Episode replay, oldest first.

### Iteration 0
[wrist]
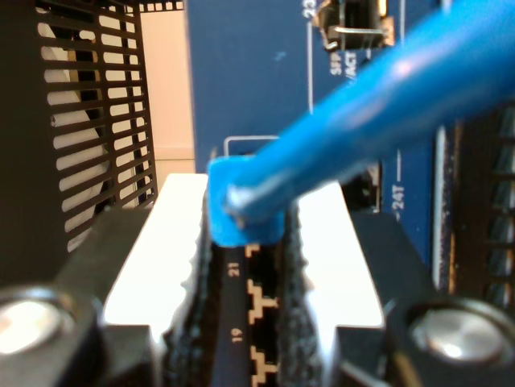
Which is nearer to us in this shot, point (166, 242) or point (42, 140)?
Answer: It looks like point (166, 242) is nearer.
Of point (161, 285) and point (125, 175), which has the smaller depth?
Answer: That would be point (161, 285).

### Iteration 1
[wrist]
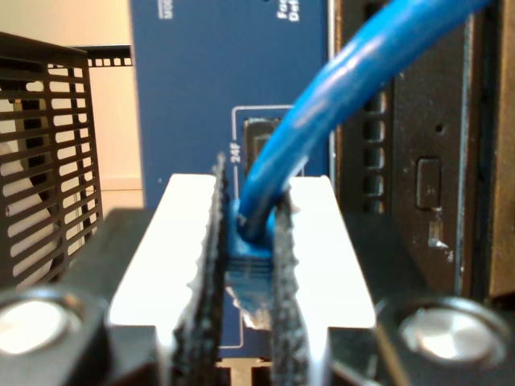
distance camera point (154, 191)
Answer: About 13.9 centimetres from the camera.
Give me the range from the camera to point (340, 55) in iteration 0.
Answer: The depth is 8.5 centimetres.
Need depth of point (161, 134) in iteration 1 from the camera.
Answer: Looks like 13.7 centimetres.
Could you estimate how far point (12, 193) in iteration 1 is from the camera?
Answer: Somewhere near 35.6 centimetres.
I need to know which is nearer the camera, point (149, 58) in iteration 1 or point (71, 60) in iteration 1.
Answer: Point (149, 58) in iteration 1.
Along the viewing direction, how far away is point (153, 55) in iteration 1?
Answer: The camera is 13.3 centimetres from point (153, 55) in iteration 1.
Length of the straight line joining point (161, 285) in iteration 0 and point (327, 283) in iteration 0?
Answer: That's roughly 2.4 centimetres.
